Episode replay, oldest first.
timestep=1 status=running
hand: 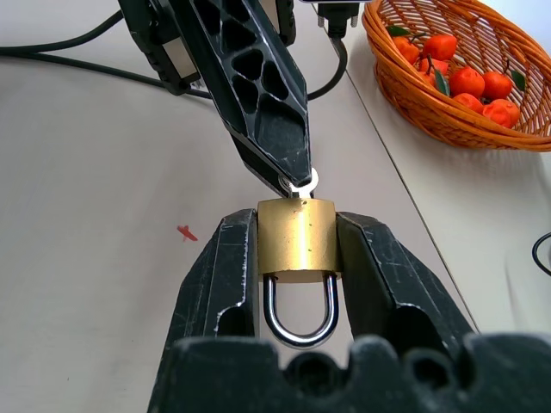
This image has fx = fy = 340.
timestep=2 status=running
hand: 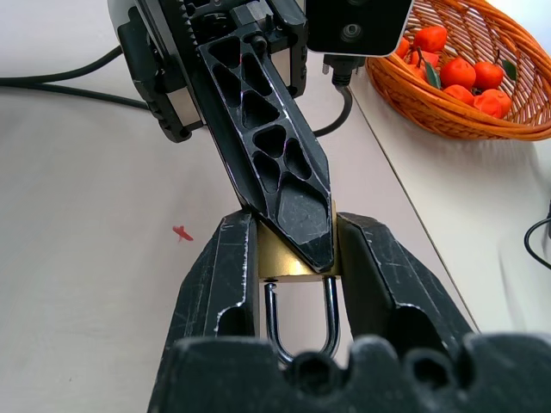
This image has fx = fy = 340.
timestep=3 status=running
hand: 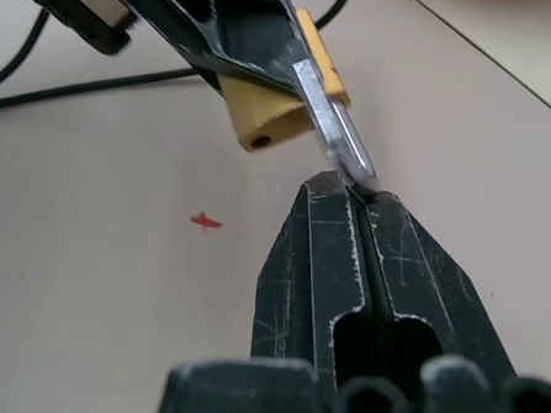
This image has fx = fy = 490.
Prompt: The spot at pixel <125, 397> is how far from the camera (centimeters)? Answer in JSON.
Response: {"answer_cm": 19.5}

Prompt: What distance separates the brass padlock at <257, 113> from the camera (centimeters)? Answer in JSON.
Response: {"answer_cm": 9.2}

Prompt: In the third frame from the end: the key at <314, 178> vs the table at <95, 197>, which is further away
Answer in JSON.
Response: {"answer": "table"}

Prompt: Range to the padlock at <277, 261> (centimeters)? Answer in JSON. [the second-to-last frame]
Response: {"answer_cm": 9.4}

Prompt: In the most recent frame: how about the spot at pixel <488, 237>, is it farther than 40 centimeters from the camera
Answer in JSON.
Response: {"answer": false}

